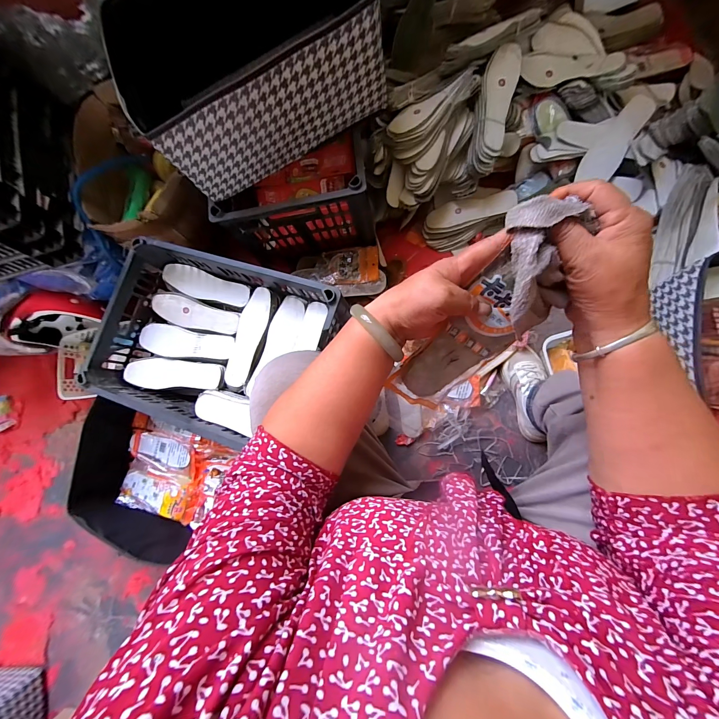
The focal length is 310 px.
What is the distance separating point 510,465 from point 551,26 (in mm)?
1030

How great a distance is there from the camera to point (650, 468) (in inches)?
9.86

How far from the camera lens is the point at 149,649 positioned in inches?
6.33

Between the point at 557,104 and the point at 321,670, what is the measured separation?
3.452 feet

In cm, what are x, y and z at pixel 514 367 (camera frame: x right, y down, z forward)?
(36.9, 1.8, 73.5)

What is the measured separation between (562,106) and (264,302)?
82.3cm

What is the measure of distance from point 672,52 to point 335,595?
51.90 inches

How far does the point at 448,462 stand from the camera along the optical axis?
771mm

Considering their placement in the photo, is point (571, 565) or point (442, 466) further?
point (442, 466)

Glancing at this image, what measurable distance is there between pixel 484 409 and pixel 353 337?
590 millimetres

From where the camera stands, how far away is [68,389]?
0.902 m

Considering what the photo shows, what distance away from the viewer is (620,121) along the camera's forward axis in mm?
679

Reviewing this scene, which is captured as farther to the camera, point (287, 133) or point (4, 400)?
point (4, 400)

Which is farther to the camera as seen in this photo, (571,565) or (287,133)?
(287,133)

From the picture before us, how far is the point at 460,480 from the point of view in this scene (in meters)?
0.314

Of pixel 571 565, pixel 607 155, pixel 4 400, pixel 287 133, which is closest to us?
pixel 571 565

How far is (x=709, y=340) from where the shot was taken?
1.616 feet

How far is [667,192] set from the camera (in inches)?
24.33

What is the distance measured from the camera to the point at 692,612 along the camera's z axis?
0.198 metres

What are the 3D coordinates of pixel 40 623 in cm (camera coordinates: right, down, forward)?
(-95.9, 79.1, 92.8)

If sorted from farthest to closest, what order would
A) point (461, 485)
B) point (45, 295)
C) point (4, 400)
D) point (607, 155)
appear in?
point (4, 400) > point (45, 295) > point (607, 155) > point (461, 485)

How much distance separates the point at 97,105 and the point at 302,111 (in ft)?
2.032

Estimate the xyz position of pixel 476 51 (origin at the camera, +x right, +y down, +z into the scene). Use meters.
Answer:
(0.248, -0.655, 0.659)
